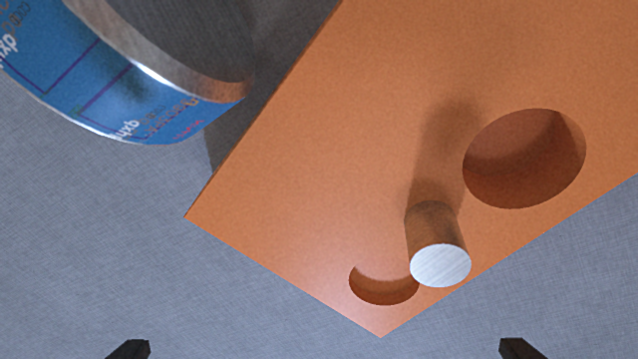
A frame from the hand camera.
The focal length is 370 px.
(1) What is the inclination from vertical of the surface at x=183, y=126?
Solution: 29 degrees
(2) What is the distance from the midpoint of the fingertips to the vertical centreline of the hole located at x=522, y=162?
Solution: 7 cm
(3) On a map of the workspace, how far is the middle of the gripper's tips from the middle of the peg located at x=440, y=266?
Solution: 4 cm
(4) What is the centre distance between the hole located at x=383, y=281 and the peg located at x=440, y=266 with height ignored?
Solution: 4 cm
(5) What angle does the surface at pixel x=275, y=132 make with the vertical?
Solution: 90 degrees
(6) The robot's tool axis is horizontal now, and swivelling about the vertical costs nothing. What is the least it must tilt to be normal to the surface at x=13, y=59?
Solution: 90 degrees
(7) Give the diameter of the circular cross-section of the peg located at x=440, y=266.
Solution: 2 cm
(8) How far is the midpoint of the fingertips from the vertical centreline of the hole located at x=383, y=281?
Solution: 5 cm
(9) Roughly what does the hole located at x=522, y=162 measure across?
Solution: 4 cm
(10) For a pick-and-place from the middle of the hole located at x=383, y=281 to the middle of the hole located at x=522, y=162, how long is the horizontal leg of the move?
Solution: 8 cm
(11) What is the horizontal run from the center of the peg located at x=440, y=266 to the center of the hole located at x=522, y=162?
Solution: 4 cm
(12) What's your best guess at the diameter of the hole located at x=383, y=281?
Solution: 3 cm
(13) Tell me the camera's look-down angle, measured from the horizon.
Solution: 58 degrees
